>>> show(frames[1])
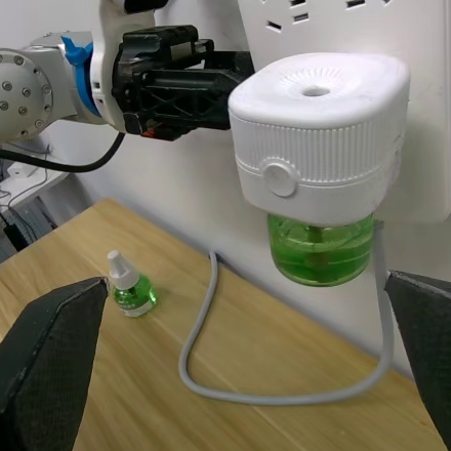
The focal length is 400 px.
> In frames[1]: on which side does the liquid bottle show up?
Left.
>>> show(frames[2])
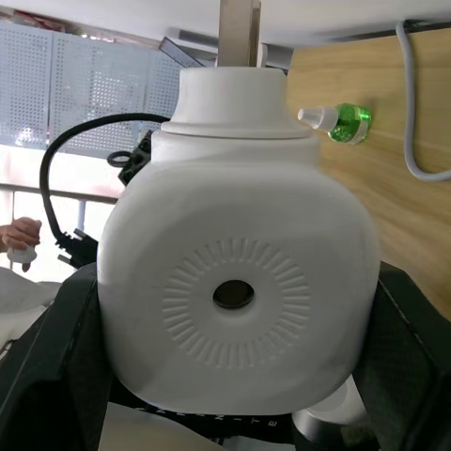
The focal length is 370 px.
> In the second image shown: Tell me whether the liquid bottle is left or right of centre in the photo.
Right.
